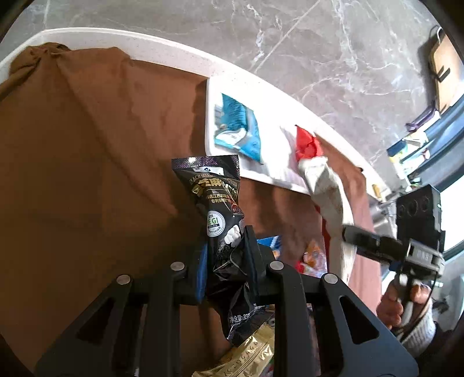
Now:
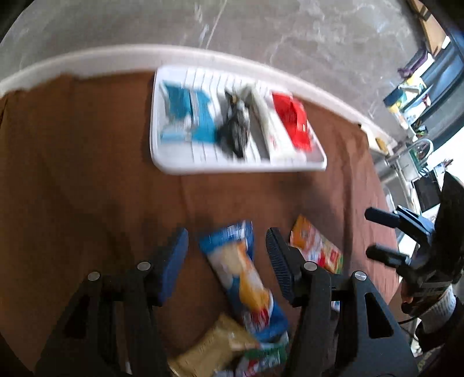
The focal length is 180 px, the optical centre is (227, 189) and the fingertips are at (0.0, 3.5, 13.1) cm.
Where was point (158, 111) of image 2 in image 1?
[213, 116]
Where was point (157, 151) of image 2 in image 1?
[214, 151]
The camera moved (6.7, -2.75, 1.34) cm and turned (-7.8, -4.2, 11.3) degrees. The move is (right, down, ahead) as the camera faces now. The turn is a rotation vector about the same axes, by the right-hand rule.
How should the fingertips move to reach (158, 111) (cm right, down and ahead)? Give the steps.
Match in image 1: (213, 116)
Lens distortion: too large to triangulate
Estimated depth ≈ 22.5 cm
Right of the camera ≈ -9.8 cm
Down from the camera ≈ -11.2 cm
Offset = (right, down, depth) - fingertips = (-9.8, -11.2, 22.5) - (0.0, 3.5, 13.1) = (-9.8, -14.7, 9.4) cm
Is that point where the fingertips would close? no
